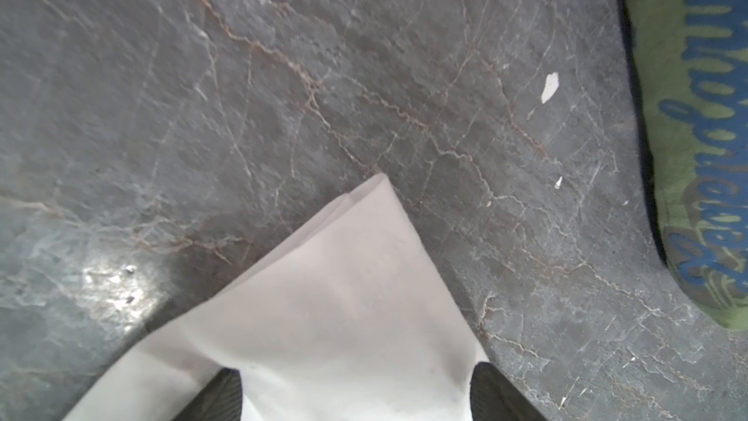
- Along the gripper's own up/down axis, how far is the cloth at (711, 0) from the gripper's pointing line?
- up 99 millimeters
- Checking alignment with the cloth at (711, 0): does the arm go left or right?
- right
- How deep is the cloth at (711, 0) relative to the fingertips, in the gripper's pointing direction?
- approximately 41 millimeters
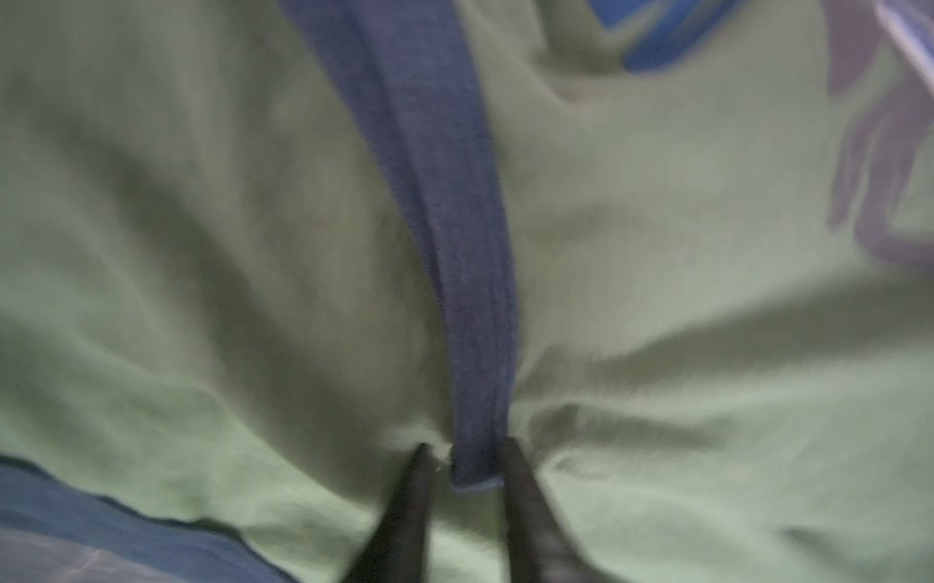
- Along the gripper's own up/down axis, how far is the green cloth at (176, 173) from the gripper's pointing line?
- up 73 millimeters
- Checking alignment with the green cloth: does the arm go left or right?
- left
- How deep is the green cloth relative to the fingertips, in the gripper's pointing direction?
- approximately 29 millimeters
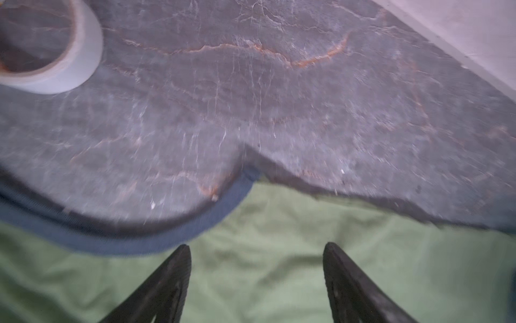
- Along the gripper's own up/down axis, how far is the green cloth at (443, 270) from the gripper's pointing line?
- down 153 millimeters
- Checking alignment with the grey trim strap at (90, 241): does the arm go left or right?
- left
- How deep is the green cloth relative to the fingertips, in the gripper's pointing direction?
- approximately 88 millimeters
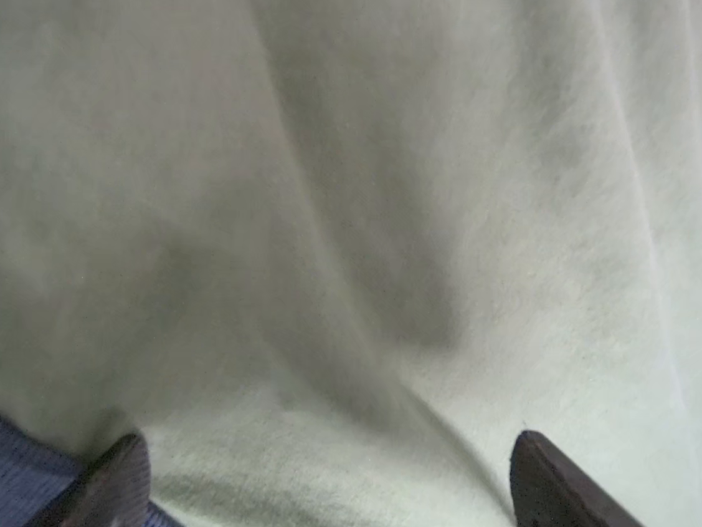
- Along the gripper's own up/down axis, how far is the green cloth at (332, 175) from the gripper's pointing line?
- up 54 millimeters
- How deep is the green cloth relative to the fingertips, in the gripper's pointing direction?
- approximately 32 millimeters
